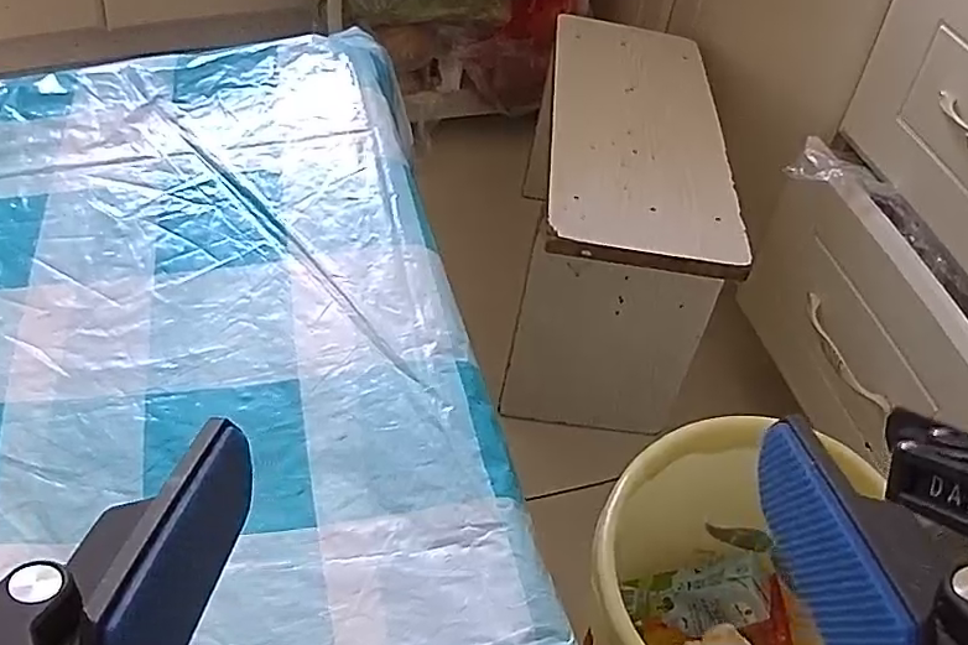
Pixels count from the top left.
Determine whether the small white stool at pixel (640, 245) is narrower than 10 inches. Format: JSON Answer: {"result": true}
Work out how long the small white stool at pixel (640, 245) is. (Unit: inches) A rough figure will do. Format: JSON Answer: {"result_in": 17}
